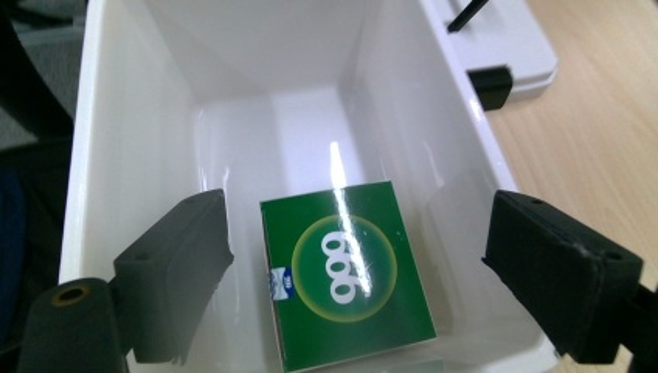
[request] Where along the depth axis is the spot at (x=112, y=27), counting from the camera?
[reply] It's 17.4 cm away.
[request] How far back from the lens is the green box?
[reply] It's roughly 17.0 cm from the lens.
